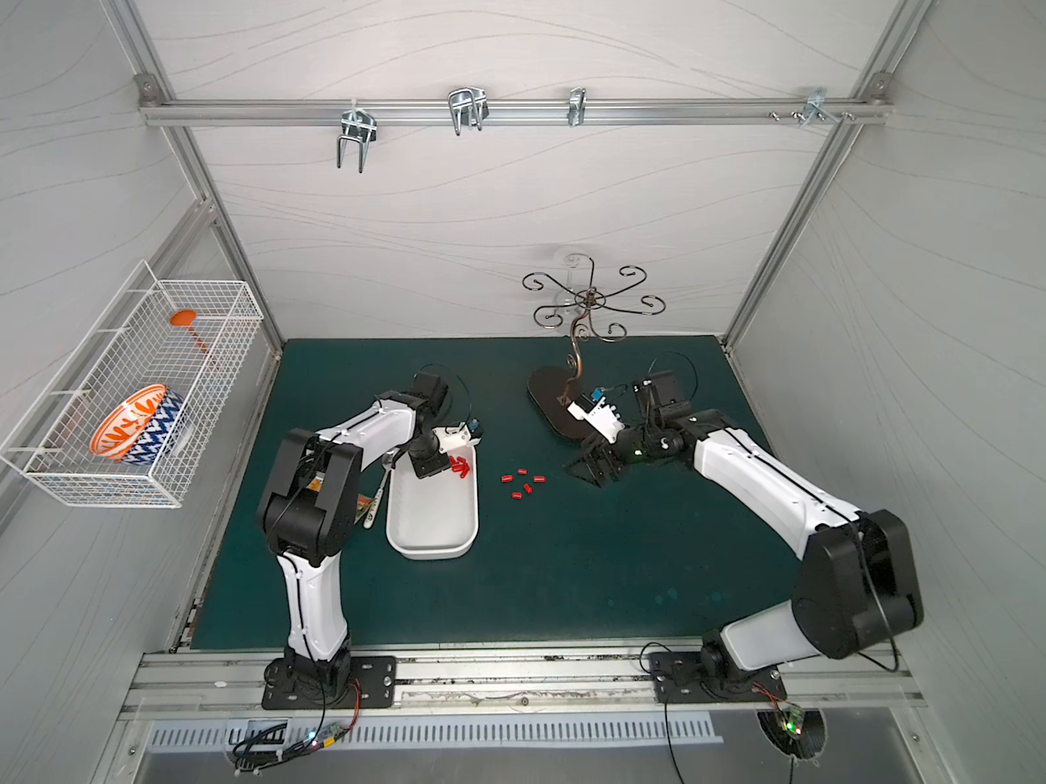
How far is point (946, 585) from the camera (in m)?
0.488
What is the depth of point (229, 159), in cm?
90.0
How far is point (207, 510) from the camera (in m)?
0.962
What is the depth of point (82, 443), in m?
0.628
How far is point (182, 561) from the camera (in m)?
0.879
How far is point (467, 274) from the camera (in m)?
1.116
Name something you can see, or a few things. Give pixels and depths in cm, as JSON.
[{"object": "white slotted cable duct", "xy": [676, 729], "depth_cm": 72.1}, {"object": "small flat metal hook", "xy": [576, 111], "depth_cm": 79.4}, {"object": "metal spoon", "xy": [367, 521], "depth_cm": 91.6}, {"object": "looped metal hook", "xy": [470, 106], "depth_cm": 77.9}, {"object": "white wire basket", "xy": [127, 417], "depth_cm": 66.2}, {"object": "double prong metal hook", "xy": [359, 125], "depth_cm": 79.4}]
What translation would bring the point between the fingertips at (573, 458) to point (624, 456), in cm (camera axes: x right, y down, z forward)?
6.2, -1.8, -9.6
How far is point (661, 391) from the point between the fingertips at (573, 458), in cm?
22.2
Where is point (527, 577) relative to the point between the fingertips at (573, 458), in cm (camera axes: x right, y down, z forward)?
-8.0, 21.9, 1.8
